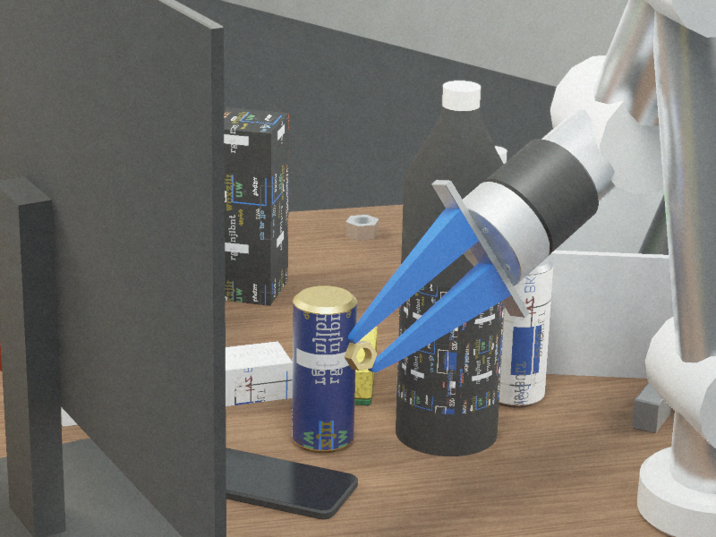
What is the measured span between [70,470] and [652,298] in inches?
21.55

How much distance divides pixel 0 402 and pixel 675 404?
0.598 meters

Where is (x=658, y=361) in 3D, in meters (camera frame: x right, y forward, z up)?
(0.235, 1.470, -0.072)

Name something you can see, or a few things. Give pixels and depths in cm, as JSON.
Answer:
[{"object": "box", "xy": [256, 204], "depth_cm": 183.1}, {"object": "block", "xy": [650, 411], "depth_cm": 162.6}]

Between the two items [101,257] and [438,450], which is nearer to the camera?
[101,257]

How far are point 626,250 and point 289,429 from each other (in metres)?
0.453

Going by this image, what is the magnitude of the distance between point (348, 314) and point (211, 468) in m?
0.393

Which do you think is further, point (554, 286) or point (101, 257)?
point (554, 286)

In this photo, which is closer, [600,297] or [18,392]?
[18,392]

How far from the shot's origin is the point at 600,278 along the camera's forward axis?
66.92 inches

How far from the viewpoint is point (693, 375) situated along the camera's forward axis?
1.422 metres

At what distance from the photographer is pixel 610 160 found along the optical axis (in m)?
1.413

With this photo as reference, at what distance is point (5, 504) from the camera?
4.836ft

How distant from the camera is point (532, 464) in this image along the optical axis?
1.576 m

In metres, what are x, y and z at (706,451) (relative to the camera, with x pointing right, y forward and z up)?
(0.269, 1.451, -0.141)

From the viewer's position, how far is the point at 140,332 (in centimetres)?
123.2

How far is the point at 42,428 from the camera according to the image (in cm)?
139.6

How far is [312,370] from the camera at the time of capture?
1553 millimetres
